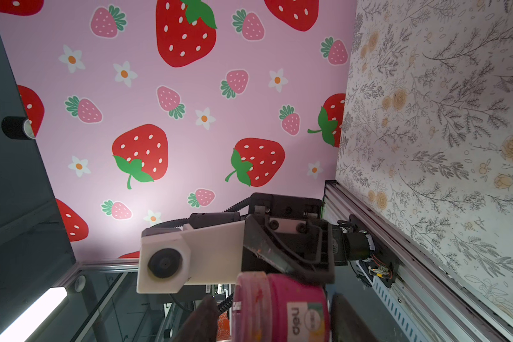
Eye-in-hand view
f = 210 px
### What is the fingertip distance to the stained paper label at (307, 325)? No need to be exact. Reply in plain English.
approx 2 cm

